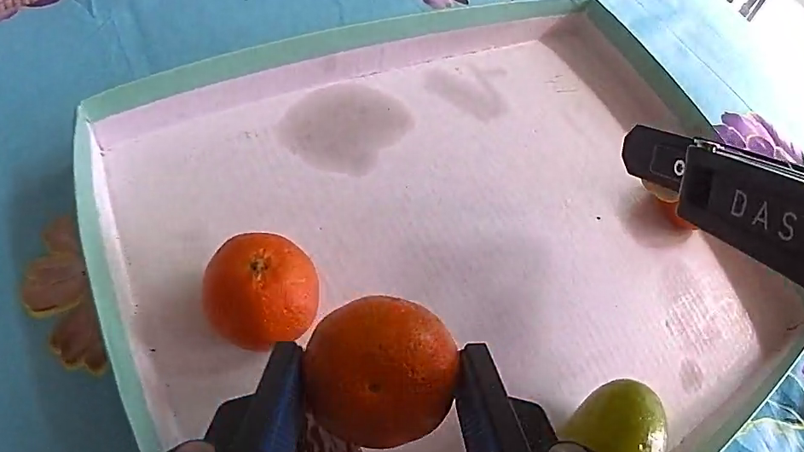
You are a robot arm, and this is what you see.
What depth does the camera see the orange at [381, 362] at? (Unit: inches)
4.2 in
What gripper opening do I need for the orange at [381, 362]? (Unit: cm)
3.4 cm
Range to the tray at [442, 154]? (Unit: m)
0.236 m
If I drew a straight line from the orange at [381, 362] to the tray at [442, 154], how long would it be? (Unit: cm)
14.5 cm
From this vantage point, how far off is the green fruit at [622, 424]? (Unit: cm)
14.7 cm
